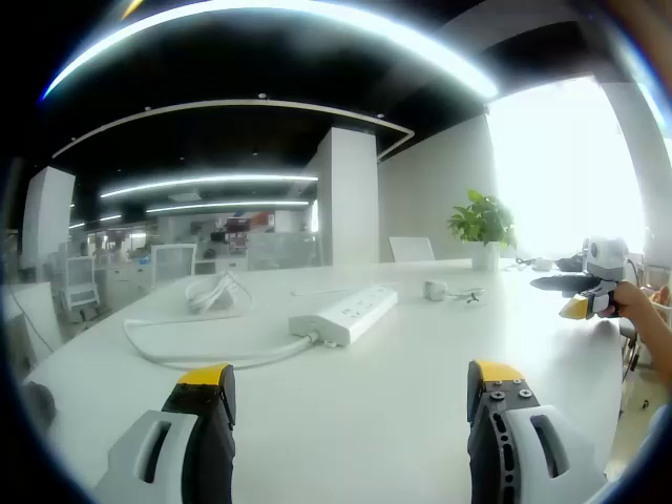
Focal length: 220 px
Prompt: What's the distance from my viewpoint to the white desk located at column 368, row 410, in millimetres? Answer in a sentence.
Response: The estimated depth of the white desk located at column 368, row 410 from the camera is 131 mm.

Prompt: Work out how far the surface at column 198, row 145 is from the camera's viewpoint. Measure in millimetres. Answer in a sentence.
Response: The surface at column 198, row 145 is at a depth of 2793 mm.

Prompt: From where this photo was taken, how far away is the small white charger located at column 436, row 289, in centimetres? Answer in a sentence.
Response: Relative to the camera, the small white charger located at column 436, row 289 sits at a depth of 42.5 cm.

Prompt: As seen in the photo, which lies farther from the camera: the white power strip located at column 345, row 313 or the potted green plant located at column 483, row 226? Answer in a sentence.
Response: Out of the white power strip located at column 345, row 313 and the potted green plant located at column 483, row 226, the one further from the camera is the potted green plant.

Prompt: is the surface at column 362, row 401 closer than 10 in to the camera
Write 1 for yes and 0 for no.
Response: 1

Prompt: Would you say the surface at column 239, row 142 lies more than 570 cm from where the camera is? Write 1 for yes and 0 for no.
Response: 0

